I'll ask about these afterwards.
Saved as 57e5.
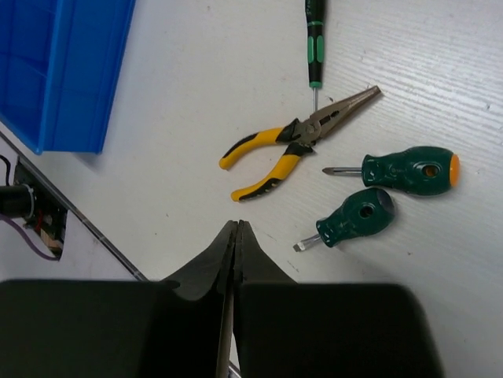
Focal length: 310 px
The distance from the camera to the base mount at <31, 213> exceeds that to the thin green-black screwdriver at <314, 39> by 31.4 cm.
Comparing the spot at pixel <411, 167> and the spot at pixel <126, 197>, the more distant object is the spot at pixel <126, 197>.
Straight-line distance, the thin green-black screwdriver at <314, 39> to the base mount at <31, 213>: 58.3 cm.
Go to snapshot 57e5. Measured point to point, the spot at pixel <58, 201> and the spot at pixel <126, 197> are 20.2 cm apart.
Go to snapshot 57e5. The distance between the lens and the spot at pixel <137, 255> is 42.7 cm.
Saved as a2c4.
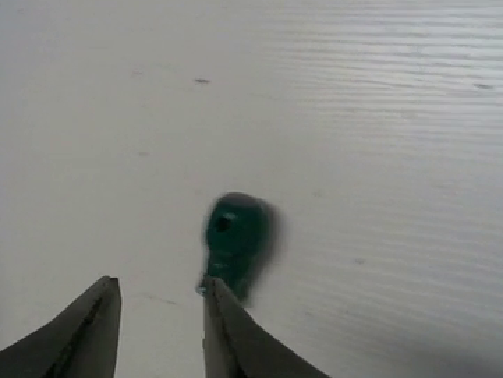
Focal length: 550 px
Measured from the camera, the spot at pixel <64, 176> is 38.7 cm away.
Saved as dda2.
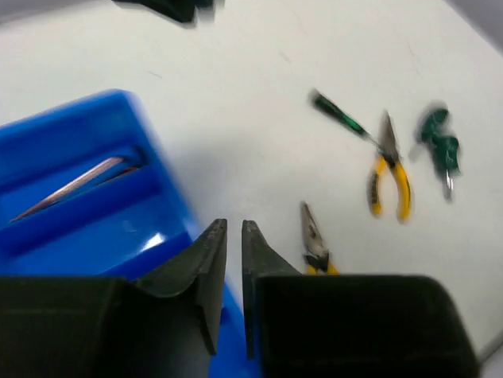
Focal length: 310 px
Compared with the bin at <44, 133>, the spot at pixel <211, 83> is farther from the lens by 14.4 cm.
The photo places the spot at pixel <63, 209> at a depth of 31.5 cm.
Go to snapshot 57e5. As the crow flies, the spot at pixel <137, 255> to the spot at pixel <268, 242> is 21.7 cm.
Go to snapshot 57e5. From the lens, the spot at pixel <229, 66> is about 31.8 cm away.
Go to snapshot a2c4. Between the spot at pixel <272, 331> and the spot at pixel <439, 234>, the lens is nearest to the spot at pixel <439, 234>.
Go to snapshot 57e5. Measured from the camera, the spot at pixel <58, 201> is 54.2 cm away.
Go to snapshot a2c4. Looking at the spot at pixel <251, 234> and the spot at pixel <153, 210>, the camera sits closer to the spot at pixel <251, 234>.
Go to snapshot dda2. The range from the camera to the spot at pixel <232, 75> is 47.5 cm.
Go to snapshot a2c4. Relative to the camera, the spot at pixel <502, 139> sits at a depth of 25.3 cm.
